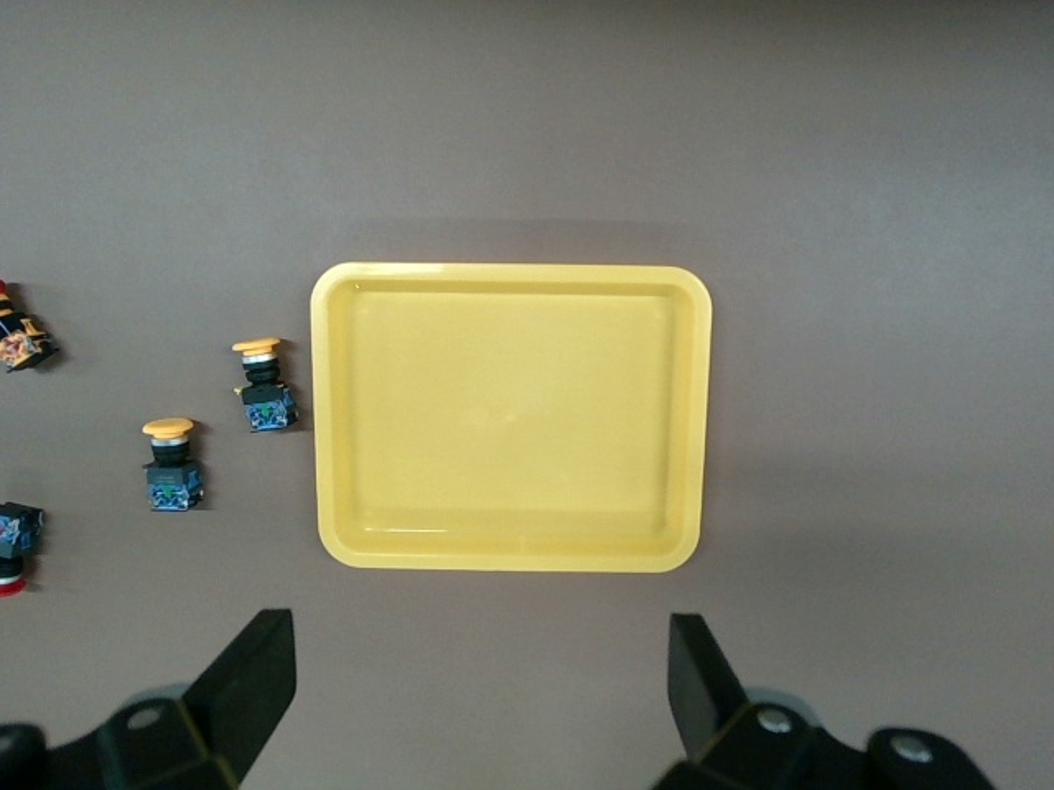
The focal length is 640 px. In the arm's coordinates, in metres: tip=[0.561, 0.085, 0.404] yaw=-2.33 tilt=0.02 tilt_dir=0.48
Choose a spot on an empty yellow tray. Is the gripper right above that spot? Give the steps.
Empty yellow tray: pixel (511, 412)
Spot straight below the gripper: (524, 414)
Error right in the image ≈ -0.012 m
Error up in the image ≈ 0.002 m
Image right, in the arm's axes = (cos(yaw), sin(yaw)) = (cos(-2.33), sin(-2.33)) = (-0.688, -0.725)
Image up, in the arm's axes = (-sin(yaw), cos(yaw)) = (0.725, -0.688)
Move = error right × image right + error up × image up = -0.012 × (-0.688, -0.725) + 0.002 × (0.725, -0.688) = (0.010, 0.007) m
Target = tip + move = (0.561, 0.085) + (0.010, 0.007) = (0.571, 0.092) m
Distance to move = √(0.010² + 0.007²) = 0.012 m
Lined up (within 0.02 m)? 0.012 < 0.02, so yes
